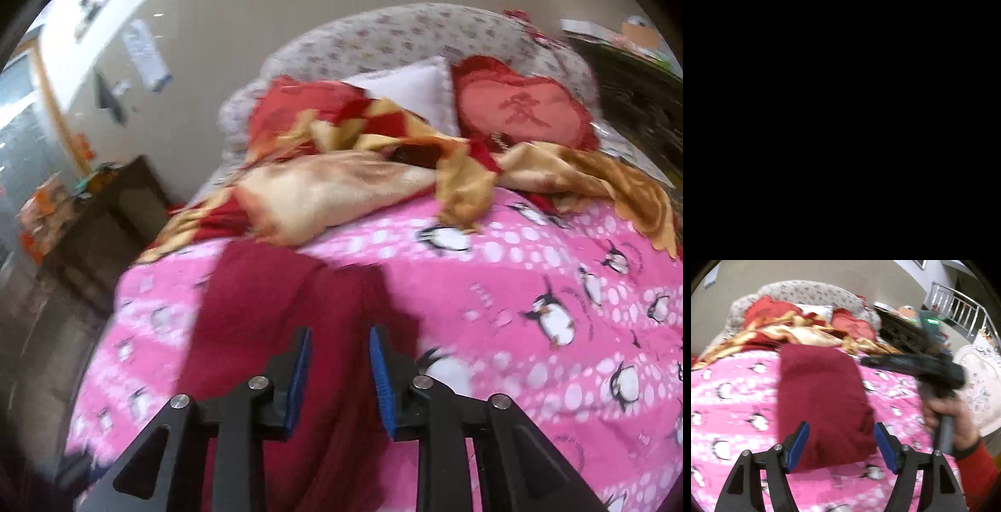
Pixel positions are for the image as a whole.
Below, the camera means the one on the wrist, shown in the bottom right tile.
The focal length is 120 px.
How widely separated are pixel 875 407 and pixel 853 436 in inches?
5.34

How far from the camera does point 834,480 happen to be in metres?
0.166

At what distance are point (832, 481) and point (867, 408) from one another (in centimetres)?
15.0

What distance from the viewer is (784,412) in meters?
0.174

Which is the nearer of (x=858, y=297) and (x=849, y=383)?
(x=849, y=383)

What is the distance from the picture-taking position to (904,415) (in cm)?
34.6

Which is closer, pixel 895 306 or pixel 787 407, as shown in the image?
pixel 787 407

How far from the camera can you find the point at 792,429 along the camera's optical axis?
16.1cm

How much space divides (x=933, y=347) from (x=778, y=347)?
0.360m

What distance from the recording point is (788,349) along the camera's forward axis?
229 mm

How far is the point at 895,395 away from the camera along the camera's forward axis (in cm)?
38.3

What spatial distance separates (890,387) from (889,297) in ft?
4.887

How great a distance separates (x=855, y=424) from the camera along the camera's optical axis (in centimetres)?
19.6

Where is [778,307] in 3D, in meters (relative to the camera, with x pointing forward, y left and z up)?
(0.474, 0.346, 0.474)

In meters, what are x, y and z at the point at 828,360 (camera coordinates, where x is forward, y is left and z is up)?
(0.233, 0.026, 0.064)

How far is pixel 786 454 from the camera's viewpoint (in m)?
0.069

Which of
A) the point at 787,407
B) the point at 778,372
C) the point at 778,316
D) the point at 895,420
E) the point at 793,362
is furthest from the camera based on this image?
the point at 778,316
